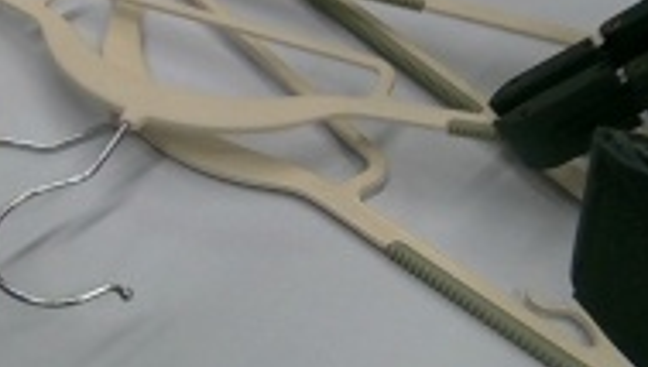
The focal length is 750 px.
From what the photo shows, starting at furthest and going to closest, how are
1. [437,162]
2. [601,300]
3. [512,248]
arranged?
[437,162], [512,248], [601,300]

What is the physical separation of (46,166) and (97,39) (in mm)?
79

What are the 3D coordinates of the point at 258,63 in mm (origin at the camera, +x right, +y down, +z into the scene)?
(-29, -52, 318)

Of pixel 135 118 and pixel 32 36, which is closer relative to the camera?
pixel 135 118

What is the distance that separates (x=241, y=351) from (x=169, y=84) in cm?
12.3

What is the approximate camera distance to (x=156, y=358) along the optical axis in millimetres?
219

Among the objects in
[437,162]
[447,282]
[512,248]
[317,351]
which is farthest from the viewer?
[437,162]

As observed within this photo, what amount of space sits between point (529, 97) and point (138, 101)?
0.14m

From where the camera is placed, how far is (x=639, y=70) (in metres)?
0.25

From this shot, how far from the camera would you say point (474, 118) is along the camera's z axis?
0.29m

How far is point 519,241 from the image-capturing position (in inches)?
10.87

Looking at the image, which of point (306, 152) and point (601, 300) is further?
point (306, 152)

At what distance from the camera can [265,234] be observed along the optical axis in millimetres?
258

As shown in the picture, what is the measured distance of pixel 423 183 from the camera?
287mm

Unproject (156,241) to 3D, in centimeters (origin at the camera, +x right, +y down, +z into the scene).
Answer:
(-5.7, 2.0, 24.7)

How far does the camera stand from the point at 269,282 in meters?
0.24

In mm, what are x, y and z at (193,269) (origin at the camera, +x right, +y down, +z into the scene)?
(-43, 28, 243)

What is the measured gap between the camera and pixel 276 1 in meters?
0.35

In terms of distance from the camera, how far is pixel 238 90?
0.999 ft

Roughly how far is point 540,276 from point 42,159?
178 millimetres

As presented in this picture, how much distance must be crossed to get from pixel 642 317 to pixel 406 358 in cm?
14.9

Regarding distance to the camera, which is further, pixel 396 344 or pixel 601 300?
pixel 396 344

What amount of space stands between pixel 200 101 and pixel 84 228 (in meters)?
0.07
